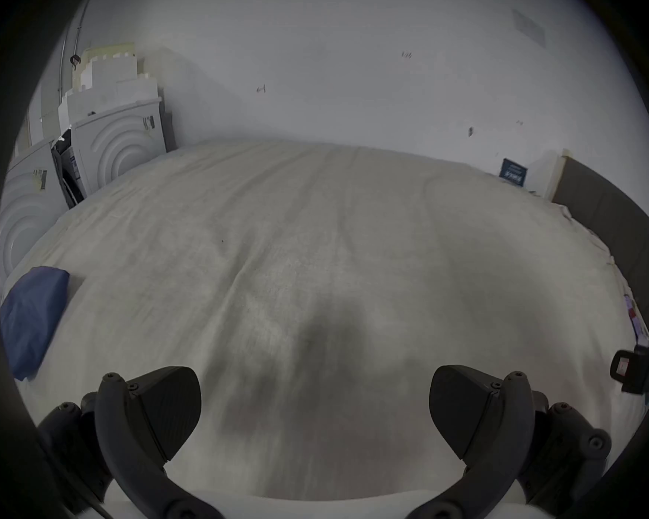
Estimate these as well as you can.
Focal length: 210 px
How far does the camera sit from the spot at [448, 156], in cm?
79.3
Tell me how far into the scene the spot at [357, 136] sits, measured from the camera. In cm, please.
83.8
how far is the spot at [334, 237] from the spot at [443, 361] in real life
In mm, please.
163
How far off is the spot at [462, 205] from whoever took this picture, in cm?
35.0
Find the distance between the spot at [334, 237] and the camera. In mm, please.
231
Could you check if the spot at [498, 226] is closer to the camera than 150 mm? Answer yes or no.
No.
